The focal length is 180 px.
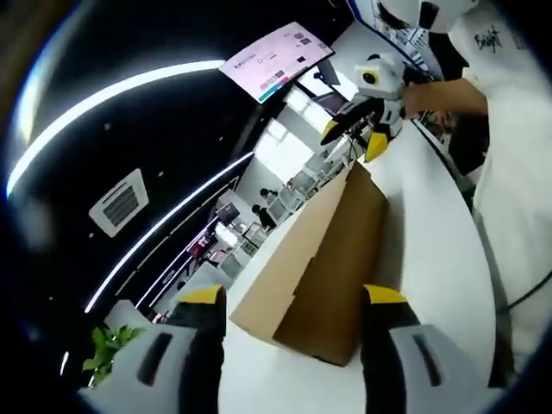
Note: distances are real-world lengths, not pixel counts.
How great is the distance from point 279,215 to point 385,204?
3.103 metres

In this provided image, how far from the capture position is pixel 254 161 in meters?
5.691

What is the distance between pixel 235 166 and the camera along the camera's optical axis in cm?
521.1

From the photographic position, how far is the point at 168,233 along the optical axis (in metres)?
4.273

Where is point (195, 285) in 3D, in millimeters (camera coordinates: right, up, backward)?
(-639, -517, -1034)

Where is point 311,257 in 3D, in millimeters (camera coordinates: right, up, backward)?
(21, -46, -169)

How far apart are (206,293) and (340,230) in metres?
0.157

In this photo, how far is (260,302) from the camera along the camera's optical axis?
18.6 cm

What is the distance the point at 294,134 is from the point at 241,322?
548.0cm

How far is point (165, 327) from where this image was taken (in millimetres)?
52

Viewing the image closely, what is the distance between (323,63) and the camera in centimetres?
131.6

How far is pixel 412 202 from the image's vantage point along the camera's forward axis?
9.43 inches

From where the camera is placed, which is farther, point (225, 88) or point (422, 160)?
point (225, 88)

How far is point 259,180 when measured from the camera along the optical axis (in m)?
5.664

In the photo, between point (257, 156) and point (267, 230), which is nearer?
point (267, 230)

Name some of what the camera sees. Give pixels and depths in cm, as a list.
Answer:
- white bench (431, 259): 14.4 cm

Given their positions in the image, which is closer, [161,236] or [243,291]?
[243,291]

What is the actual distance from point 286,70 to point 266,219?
9.373ft
